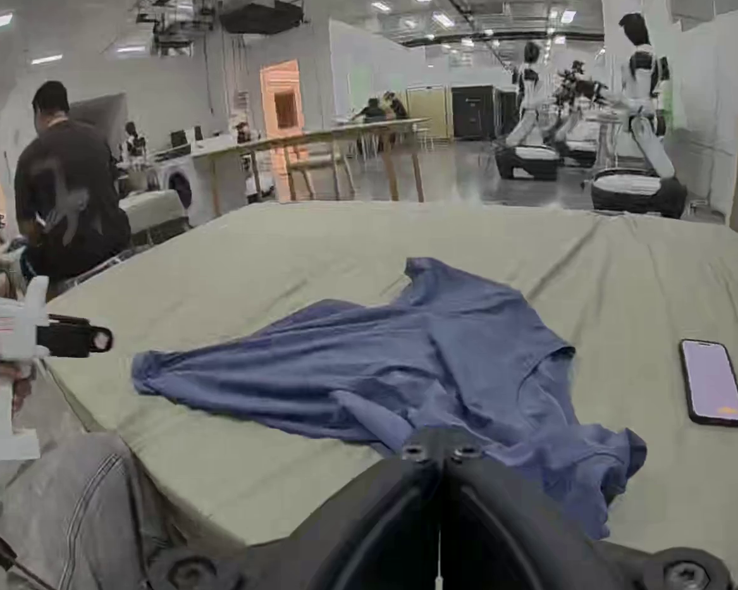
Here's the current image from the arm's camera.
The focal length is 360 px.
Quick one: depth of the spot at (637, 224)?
About 32.1 inches.
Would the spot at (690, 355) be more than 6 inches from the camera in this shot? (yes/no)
Yes.
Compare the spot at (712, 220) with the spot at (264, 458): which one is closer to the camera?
The spot at (264, 458).
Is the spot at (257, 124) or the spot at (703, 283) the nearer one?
The spot at (703, 283).
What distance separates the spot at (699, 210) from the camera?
About 82.4 inches.
